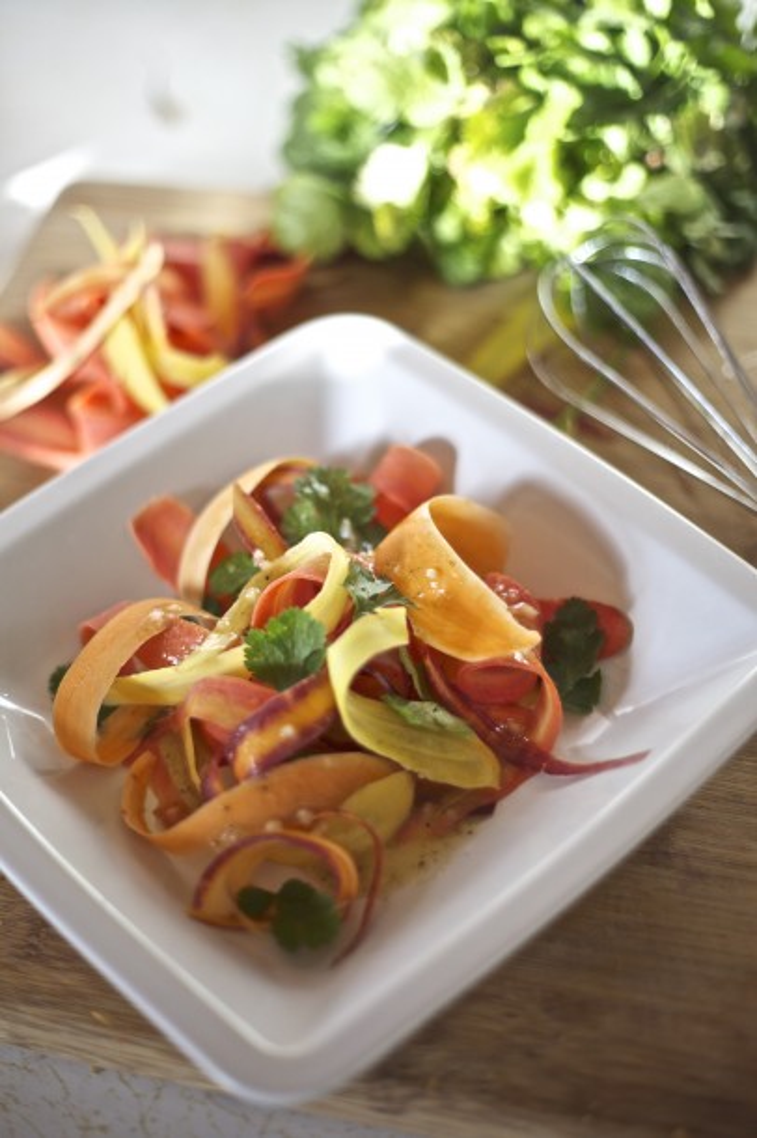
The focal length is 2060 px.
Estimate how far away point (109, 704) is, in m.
0.501
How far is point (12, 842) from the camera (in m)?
0.468
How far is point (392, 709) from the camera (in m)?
0.480
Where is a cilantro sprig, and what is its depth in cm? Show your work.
Location: (575, 655)
Edge pixels: (569, 597), (578, 713)
Span in the image = √((578 − 569)² + (713 − 597)²) = 116 px
True span ≈ 2.9 cm
Distance = focal length × true span / span in the image = 2060 × 2.9 / 116 = 51.5 cm
